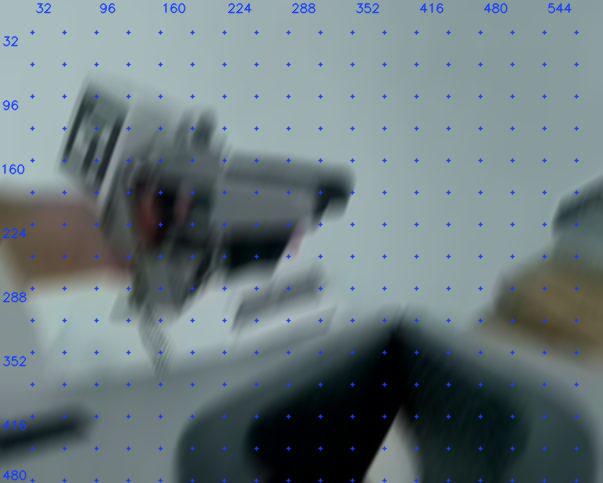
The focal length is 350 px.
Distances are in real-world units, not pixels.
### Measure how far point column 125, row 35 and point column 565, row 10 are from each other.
Roughly 1616 mm

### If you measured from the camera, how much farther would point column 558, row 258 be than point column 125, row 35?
Roughly 321 mm

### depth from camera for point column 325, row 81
Roughly 978 mm

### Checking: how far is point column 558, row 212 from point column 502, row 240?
Roughly 307 mm

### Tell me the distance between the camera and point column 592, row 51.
Roughly 979 mm

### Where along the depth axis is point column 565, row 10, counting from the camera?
Roughly 913 mm

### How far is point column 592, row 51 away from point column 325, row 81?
Roughly 1196 mm

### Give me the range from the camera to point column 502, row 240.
Roughly 1225 mm

